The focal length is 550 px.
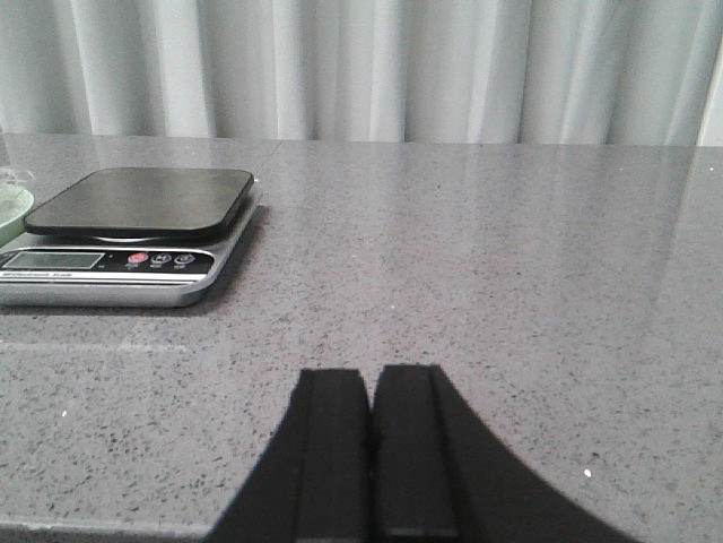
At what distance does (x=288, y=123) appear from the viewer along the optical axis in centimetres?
77.7

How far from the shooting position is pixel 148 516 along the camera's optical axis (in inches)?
8.06

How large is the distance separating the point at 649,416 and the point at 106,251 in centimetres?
32.3

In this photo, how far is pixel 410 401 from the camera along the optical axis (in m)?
0.097

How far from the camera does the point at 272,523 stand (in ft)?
0.219

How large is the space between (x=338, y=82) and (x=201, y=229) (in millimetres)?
456

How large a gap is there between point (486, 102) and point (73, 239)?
556mm

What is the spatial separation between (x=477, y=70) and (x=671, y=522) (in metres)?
0.633

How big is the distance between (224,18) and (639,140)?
0.583 meters

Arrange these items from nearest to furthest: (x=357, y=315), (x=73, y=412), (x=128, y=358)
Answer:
(x=73, y=412), (x=128, y=358), (x=357, y=315)

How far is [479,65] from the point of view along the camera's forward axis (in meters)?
0.730

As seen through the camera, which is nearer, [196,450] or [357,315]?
[196,450]

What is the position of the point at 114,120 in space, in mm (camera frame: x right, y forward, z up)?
(-342, 787, 193)

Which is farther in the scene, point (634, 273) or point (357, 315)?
point (634, 273)

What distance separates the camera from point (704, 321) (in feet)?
1.092

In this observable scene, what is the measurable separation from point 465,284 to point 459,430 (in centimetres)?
29.4

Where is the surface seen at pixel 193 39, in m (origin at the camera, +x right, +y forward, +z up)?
(-0.214, 0.730, 0.285)

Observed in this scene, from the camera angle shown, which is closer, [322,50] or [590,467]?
[590,467]

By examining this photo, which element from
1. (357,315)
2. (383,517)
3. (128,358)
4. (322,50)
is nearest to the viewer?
(383,517)

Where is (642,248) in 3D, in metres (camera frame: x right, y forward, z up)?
(0.219, 0.433, 0.008)

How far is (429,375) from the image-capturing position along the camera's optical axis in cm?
10.6

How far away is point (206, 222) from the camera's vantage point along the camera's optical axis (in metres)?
0.376

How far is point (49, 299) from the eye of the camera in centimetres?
33.0
